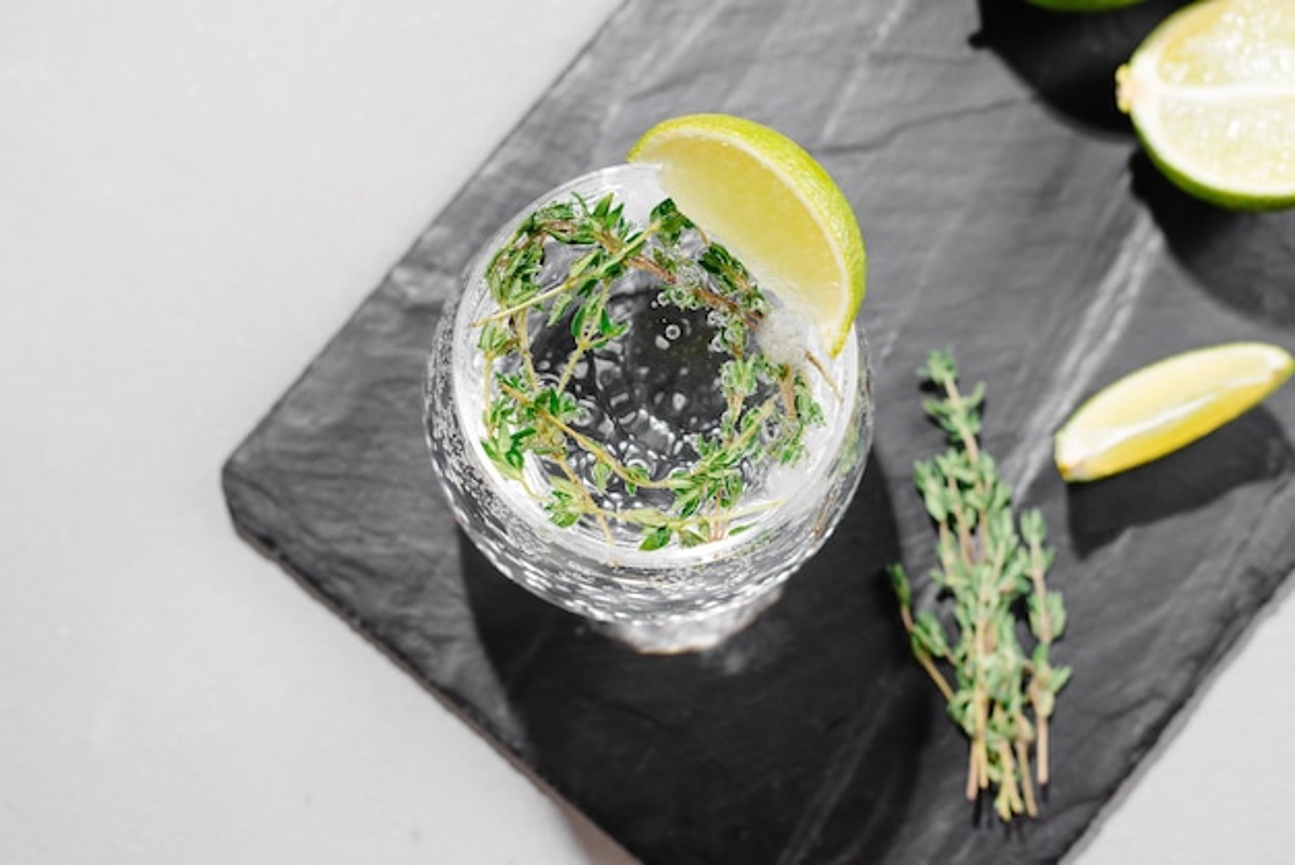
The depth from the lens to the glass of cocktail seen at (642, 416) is 496 mm.
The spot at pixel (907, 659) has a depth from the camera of 533 mm.
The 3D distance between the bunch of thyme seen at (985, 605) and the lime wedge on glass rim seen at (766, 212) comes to 121 mm.
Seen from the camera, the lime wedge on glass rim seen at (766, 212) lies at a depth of 449 mm.
